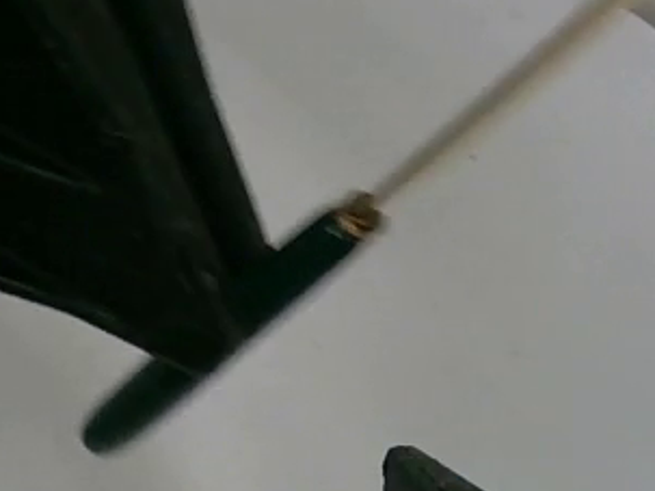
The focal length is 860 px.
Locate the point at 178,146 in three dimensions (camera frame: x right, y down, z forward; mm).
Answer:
(-26, -17, 147)

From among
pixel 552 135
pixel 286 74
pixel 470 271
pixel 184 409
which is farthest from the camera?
pixel 286 74

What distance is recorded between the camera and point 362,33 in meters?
0.55

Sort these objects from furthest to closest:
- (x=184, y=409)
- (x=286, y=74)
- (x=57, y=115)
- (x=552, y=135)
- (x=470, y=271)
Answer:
(x=286, y=74)
(x=552, y=135)
(x=470, y=271)
(x=184, y=409)
(x=57, y=115)

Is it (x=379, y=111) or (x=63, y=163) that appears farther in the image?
(x=379, y=111)

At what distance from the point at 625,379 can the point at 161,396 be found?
1.058 feet

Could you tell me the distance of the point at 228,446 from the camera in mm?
419

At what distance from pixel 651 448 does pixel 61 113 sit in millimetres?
356

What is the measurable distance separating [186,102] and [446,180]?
357 mm

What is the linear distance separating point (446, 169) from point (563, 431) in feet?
0.52

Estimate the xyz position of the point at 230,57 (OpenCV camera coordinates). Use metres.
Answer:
(-0.062, -0.117, 0.550)

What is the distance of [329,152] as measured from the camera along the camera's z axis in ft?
1.67

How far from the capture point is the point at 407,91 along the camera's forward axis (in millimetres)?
526

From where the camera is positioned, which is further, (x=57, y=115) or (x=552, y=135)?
(x=552, y=135)

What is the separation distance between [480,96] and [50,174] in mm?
412

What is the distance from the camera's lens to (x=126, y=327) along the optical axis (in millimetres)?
146

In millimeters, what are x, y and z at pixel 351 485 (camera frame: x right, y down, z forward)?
(12, 115, 407)

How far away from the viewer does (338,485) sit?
40.7cm

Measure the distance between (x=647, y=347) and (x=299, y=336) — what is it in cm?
16.8

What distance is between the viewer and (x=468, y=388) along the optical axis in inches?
16.90

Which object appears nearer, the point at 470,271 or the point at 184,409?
the point at 184,409

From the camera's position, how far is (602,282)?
455 mm

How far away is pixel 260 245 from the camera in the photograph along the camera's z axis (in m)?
0.15
